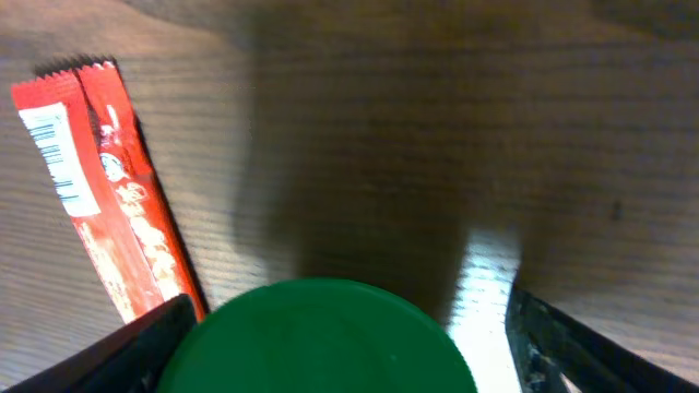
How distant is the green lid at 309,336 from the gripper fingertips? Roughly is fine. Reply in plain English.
Right now, the green lid at 309,336 is 2 cm from the gripper tips.
